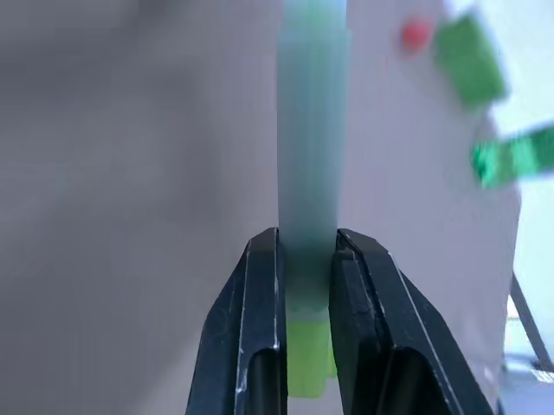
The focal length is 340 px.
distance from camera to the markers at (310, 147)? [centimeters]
7.4 centimeters
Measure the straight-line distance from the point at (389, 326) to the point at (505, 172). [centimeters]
50.7 centimeters
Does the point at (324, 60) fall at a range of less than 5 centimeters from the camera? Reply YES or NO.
NO
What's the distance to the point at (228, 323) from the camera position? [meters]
0.062 meters
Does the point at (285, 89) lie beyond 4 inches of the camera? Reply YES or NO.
NO
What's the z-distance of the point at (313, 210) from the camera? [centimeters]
7.9 centimeters
